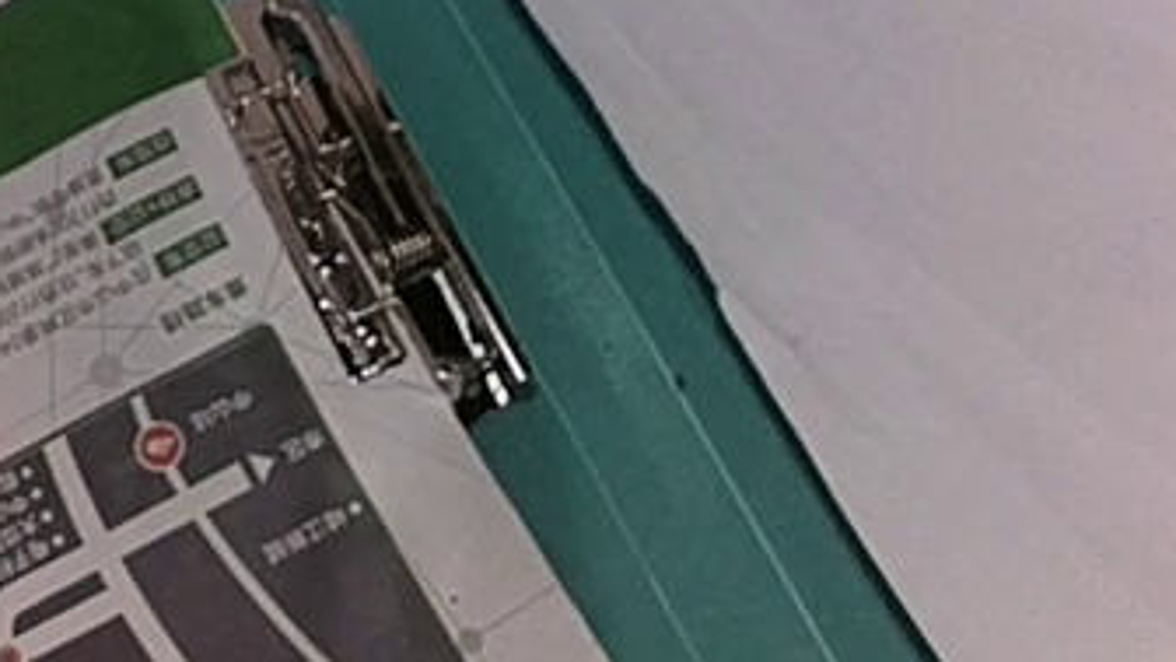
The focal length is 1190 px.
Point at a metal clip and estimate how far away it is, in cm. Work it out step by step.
Pixel: (397, 292)
Endpoints: (281, 233), (418, 162)
Span in the image = √((418 - 281)² + (233 - 162)²) = 154 px
Actual span ≈ 2.9 cm
Depth = focal length · actual span / span in the image = 1190 · 2.9 / 154 = 22.4 cm
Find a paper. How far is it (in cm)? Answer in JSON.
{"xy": [1097, 222], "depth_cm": 22.1}
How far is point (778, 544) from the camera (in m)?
0.195
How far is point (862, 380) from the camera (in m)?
0.208
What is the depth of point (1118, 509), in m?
0.196
